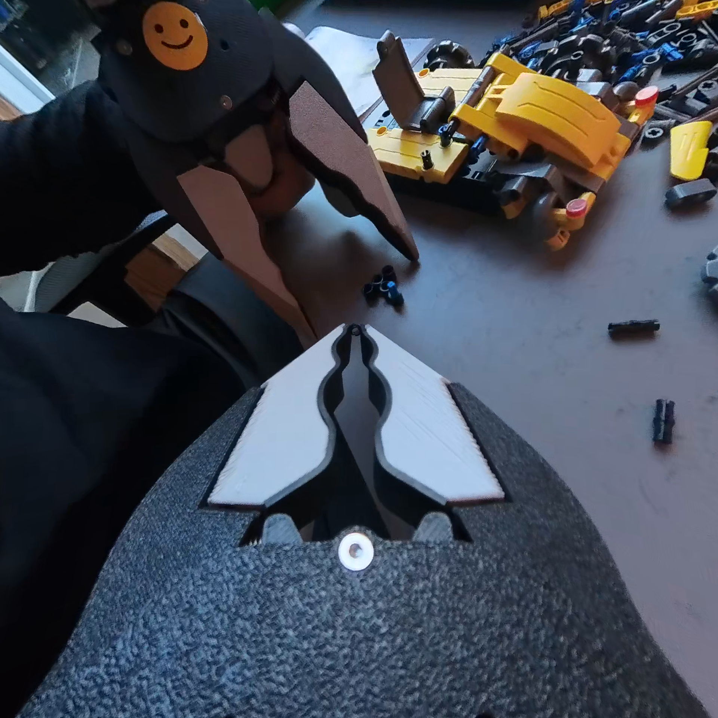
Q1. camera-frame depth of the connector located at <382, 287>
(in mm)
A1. 178

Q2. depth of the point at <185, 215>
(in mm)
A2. 144

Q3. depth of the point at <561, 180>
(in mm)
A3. 139

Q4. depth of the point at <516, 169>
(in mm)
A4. 144

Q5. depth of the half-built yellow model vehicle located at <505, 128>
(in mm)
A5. 142

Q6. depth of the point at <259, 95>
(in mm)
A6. 144

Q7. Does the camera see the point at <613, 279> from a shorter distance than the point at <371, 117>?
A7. yes

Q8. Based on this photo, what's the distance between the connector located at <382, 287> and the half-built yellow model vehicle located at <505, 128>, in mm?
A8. 94

